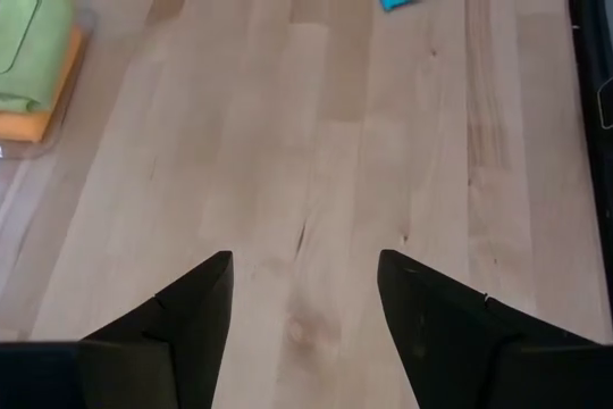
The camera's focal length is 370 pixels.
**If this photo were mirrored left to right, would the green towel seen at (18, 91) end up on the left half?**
no

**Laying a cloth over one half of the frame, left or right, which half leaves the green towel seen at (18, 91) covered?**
left

